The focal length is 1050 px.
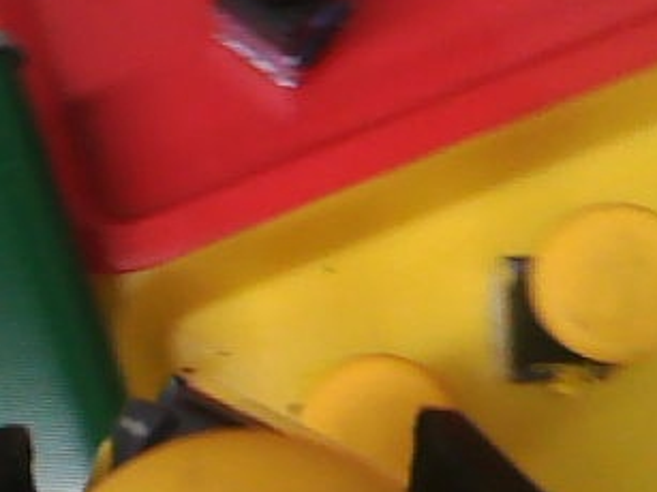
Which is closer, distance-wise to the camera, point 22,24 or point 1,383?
point 1,383

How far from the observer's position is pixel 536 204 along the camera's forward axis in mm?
334

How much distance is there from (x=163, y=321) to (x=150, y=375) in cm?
1.6

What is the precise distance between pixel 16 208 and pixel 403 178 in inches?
4.45

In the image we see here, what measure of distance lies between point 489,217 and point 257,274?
74 mm

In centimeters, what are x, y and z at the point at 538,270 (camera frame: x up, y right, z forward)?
(-0.6, 4.8, 25.2)

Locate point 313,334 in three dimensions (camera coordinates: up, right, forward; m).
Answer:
(-0.027, -0.005, 0.320)

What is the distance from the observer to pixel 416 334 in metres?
0.32

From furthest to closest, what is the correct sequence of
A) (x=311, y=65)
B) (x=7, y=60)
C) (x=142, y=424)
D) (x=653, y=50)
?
(x=311, y=65) > (x=653, y=50) > (x=7, y=60) > (x=142, y=424)

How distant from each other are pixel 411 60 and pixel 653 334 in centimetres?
12.9

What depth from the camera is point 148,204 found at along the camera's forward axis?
1.067 feet

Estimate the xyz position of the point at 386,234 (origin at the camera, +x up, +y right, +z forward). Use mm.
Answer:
(4, 18, 328)

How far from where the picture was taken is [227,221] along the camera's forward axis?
295mm

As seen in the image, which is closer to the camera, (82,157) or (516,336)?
(516,336)

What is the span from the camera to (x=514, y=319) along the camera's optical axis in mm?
294

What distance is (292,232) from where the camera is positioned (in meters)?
0.31

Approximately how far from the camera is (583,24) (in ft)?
1.14

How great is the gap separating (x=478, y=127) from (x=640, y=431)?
0.329ft

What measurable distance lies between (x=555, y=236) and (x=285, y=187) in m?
0.08

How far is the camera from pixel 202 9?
1.127 ft

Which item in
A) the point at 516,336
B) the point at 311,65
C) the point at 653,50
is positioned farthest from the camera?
the point at 311,65

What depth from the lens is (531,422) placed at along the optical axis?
0.32m
